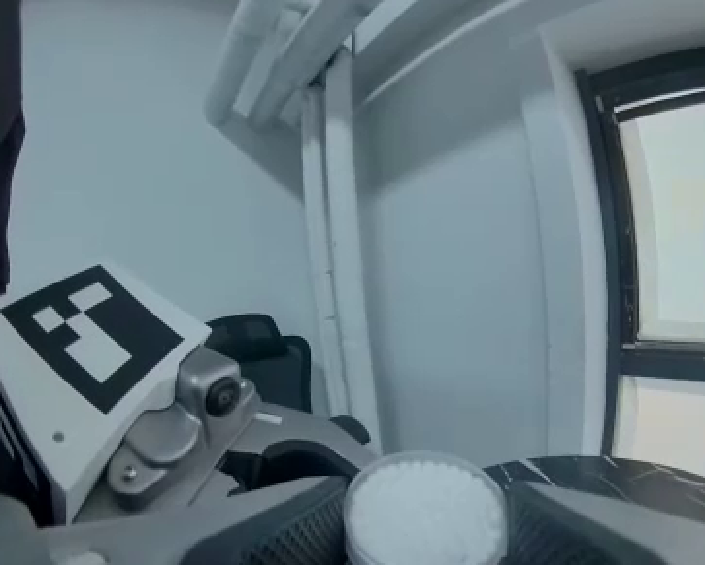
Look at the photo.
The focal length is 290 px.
Question: Report the point-to-point distance between the surface at (201, 369) and the lid at (426, 517). Measure in centimetres.
Answer: Approximately 10.3 centimetres

Question: How far away from the viewer does the surface at (585, 364) sit? Measure in centimetres.
Answer: Approximately 48.1 centimetres

Question: What's the camera's distance to the surface at (682, 222)? Measure in centimetres.
Answer: Approximately 49.7 centimetres

Question: Compute the depth of the surface at (604, 136) in camera coordinates. Measure in centimetres.
Answer: Approximately 62.0 centimetres

Question: How far from the surface at (604, 136) is the surface at (585, 364)? Measure in centimetres.
Answer: Approximately 66.8 centimetres

Question: In terms of distance to the camera, which is greater: the surface at (443, 187) or the lid at (426, 517)?
Answer: The surface at (443, 187)

Question: The surface at (201, 369) — depth? Measure in centimetres.
Answer: Approximately 11.7 centimetres

Question: Tell me which of the surface at (319, 286) and the surface at (315, 338) sits nearer to the lens.
Answer: The surface at (319, 286)

